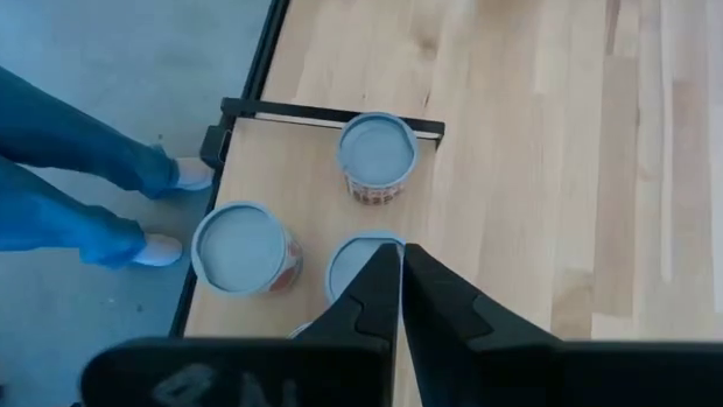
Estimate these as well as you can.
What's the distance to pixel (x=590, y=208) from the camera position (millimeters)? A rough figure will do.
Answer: 492 mm
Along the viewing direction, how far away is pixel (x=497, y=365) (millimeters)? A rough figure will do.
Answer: 49 mm
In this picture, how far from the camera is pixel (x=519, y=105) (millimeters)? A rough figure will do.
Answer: 531 mm
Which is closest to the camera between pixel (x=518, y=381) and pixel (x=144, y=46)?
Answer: Pixel (x=518, y=381)
